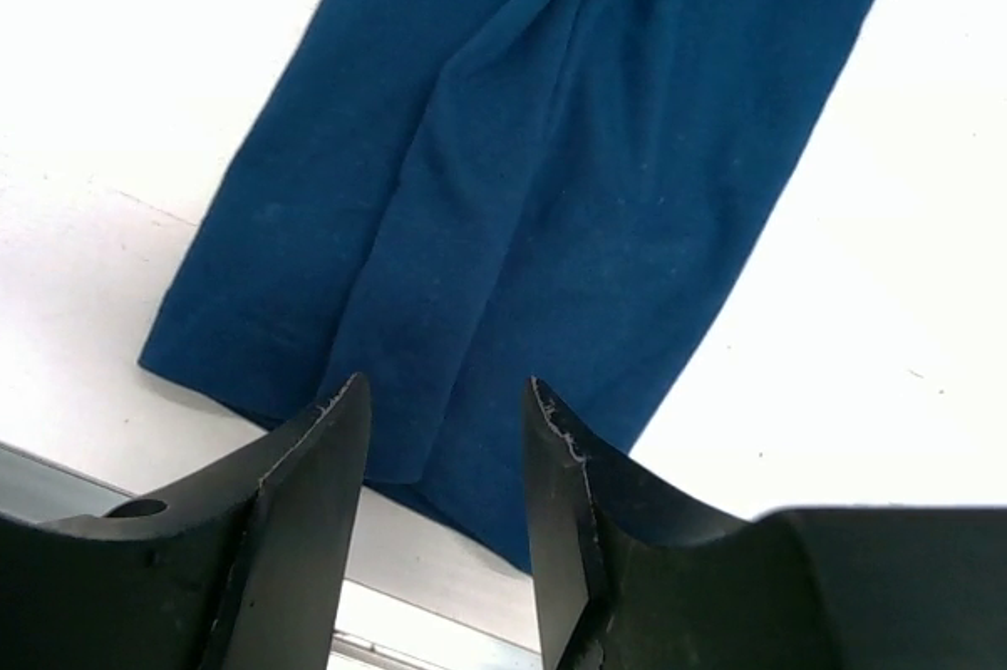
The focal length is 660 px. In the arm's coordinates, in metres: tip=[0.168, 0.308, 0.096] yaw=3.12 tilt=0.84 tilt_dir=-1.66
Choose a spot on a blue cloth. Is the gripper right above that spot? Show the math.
Blue cloth: at (513, 164)
Spot straight below the gripper: (436, 363)
Offset right in the image: about 0.024 m
Offset up in the image: about 0.064 m
Image right, in the arm's axes = (cos(yaw), sin(yaw)) = (cos(3.12), sin(3.12)) = (-1.000, 0.022)
Image up, in the arm's axes = (-sin(yaw), cos(yaw)) = (-0.022, -1.000)
Move = offset right * image right + offset up * image up = 0.024 * (-1.000, 0.022) + 0.064 * (-0.022, -1.000) = (-0.025, -0.063) m
Goal = tip + move = (0.168, 0.308) + (-0.025, -0.063) = (0.143, 0.245) m
Distance to move = sqrt((-0.025)^2 + (-0.063)^2) = 0.068 m
Lined up (within 0.02 m)? 0.068 >= 0.02, so no
